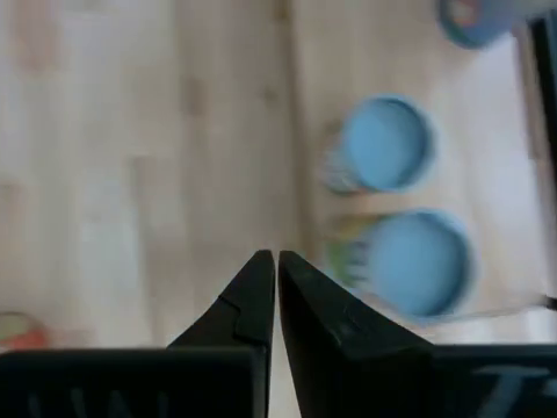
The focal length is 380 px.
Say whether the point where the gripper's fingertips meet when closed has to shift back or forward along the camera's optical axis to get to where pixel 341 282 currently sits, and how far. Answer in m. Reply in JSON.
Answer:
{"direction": "forward", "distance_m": 0.144}

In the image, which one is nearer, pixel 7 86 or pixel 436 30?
pixel 7 86

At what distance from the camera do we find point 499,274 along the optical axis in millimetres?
325

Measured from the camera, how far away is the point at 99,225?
29.8 centimetres

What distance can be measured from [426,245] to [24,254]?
0.968 feet

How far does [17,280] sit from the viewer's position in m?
0.28

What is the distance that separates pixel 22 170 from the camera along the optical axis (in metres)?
0.29

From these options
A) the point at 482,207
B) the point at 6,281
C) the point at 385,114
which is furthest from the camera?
the point at 482,207

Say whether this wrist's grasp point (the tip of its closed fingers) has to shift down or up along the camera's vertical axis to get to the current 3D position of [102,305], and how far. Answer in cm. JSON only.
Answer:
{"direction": "down", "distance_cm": 6.1}

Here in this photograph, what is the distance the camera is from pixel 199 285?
1.025 feet

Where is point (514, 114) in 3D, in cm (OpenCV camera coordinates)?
(20.4, -8.2, 33.8)

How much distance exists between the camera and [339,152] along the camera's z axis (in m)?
0.25

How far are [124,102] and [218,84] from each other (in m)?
0.08

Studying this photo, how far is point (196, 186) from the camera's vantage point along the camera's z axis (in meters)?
0.32

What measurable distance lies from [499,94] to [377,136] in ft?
0.53

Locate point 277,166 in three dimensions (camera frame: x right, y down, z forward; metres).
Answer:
(-0.001, -0.037, 0.333)

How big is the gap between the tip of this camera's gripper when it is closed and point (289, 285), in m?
0.02

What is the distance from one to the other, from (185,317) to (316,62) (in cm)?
23.5

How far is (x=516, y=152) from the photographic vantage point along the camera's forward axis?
33.6 centimetres

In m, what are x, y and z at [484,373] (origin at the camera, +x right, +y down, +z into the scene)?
(0.020, 0.016, 0.037)

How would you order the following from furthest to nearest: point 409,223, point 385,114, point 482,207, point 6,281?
point 482,207 > point 6,281 > point 385,114 > point 409,223

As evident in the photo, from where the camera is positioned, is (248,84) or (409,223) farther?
(248,84)

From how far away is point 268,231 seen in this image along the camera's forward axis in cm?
32.8

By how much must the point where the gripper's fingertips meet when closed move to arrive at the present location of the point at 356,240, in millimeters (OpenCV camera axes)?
(46, 1, 129)

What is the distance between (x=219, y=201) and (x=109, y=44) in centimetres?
16.4

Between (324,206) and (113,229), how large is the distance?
173 millimetres

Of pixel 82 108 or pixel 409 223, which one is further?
pixel 82 108
